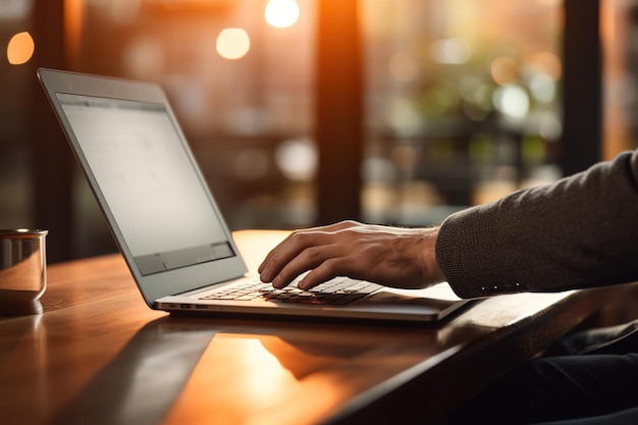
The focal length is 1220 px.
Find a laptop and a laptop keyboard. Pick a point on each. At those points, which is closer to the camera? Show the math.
Laptop: at (191, 215), depth ~ 114.5 cm
Laptop keyboard: at (295, 294), depth ~ 102.0 cm
Compare the depths: 102.0 < 114.5
Closer to the camera: laptop keyboard
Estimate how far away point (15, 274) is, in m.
0.992
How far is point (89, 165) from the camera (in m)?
1.016
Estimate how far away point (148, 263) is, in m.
1.029
